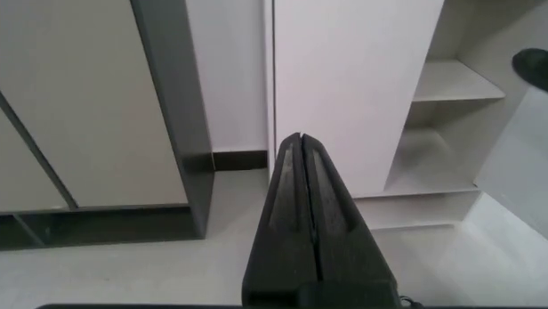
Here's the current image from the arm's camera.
Question: For this image, determine the depth of pixel <480, 122>. Report lengths in cm.
Answer: Around 63.1 cm

Question: Compute the norm of the vector from pixel <158, 177> to pixel <418, 240>. Report lengths in cm.
Answer: Around 62.8 cm

Question: Is pixel <259, 126> or pixel <418, 240> the nearer one?
Answer: Pixel <418, 240>

Question: Looking at this photo, is pixel <60, 125> or pixel <358, 196> farther from where the picture was taken?
Answer: Pixel <358, 196>

Question: How far away does pixel <236, 92> sit from the point where this was shot (cm)?
Answer: Around 76.5 cm

